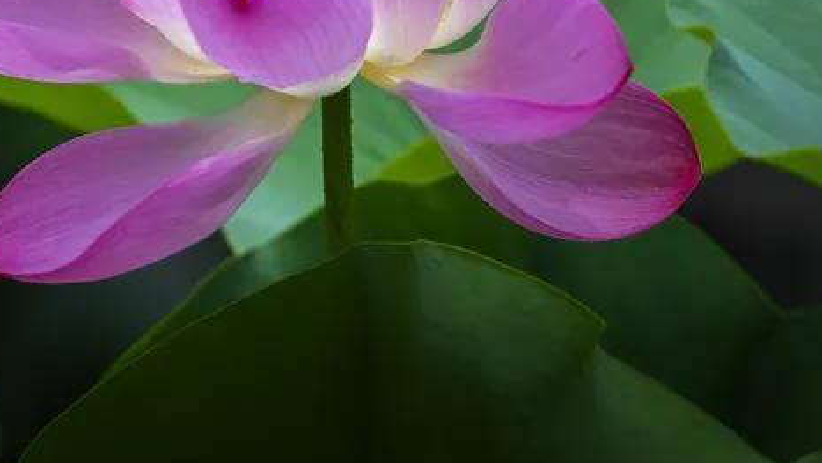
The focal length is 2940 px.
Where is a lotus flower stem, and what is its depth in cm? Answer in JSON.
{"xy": [338, 171], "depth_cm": 74.5}
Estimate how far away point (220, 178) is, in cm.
69.0
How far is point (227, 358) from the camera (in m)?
0.714
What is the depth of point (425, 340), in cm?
71.7
